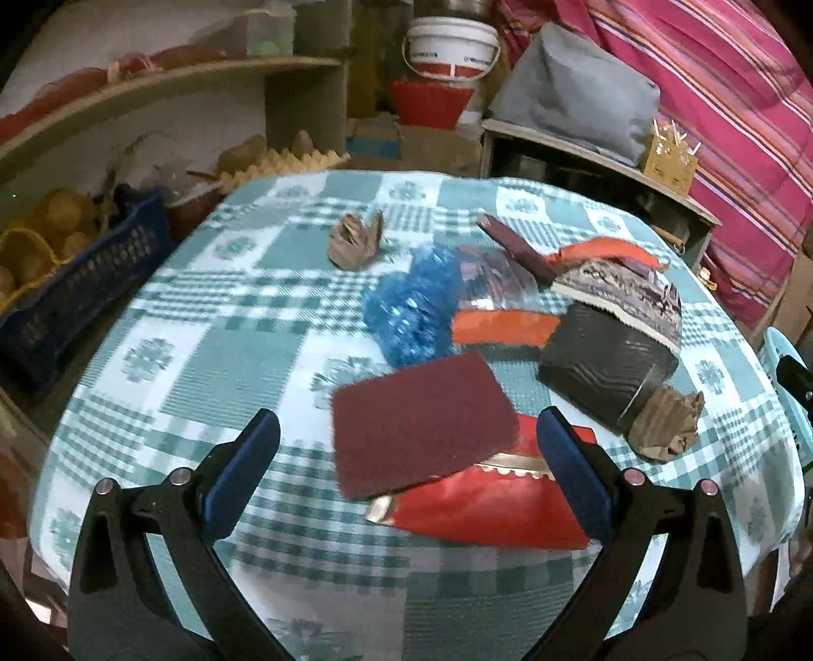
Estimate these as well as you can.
Query: 3 cm of clearance, enough for the brown paper at 354,244?
1. Yes 2. No
Result: 2
Query: How far does the blue plastic bag lie from the point of view of this shot?
1. 34 cm 2. 17 cm
Result: 2
Query: Looking at this photo, is the red packet at 503,501 or the brown paper at 354,244 farther from where the picture was taken?
1. the red packet 2. the brown paper
Result: 2
Query: What's the length of the vector from the brown paper at 354,244 to the blue plastic bag at 410,308?
1. 10 cm 2. 3 cm 3. 19 cm 4. 5 cm
Result: 1
